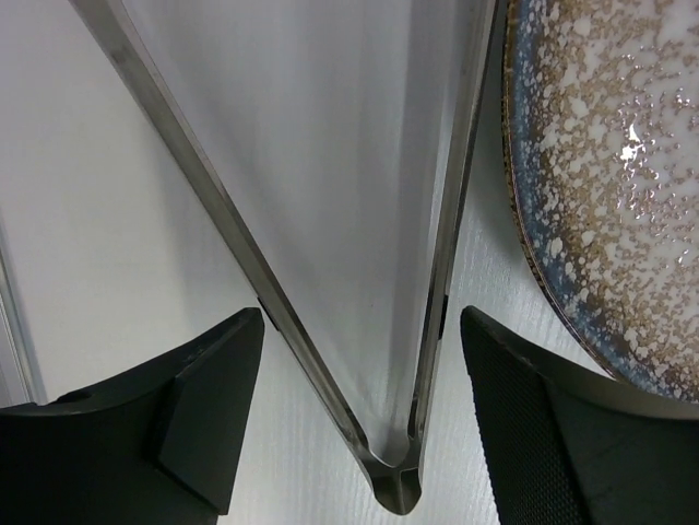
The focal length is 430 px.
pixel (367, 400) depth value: 18 centimetres
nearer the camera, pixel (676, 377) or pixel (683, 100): pixel (683, 100)
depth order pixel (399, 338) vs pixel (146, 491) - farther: pixel (399, 338)
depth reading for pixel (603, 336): 14 centimetres
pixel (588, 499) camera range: 7 centimetres
